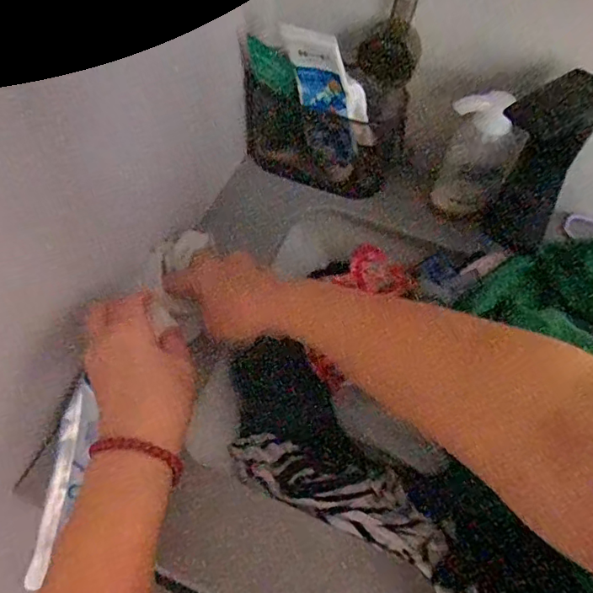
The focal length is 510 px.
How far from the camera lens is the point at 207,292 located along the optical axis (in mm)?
473

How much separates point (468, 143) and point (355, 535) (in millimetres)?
365

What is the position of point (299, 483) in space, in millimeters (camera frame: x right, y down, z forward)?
(2, 154, 419)

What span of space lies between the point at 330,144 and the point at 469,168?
14.4 cm

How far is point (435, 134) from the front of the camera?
1.681 feet

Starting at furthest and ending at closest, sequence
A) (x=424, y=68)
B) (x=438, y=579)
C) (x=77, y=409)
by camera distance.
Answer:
(x=424, y=68), (x=77, y=409), (x=438, y=579)

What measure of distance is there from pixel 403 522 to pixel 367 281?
214 mm

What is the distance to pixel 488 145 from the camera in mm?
478

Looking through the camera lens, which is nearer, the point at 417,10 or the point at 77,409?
the point at 77,409

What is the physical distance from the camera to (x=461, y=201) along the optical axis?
0.513m

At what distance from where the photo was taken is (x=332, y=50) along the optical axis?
16.79 inches

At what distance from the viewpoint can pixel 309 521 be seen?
39.2 centimetres

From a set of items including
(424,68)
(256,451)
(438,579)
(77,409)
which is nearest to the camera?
(438,579)

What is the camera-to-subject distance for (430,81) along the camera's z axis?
0.499m

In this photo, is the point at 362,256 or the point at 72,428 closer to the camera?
the point at 72,428

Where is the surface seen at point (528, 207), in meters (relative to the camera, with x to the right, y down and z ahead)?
(0.211, -0.081, 0.466)

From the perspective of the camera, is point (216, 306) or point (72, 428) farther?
point (216, 306)

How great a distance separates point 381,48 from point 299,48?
0.102 m

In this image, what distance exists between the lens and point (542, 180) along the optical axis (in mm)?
451

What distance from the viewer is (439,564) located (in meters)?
0.365

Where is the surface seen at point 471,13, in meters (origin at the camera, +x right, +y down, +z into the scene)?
(0.154, -0.250, 0.451)

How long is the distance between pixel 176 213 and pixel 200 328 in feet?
0.359

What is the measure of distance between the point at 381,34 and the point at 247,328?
0.308m
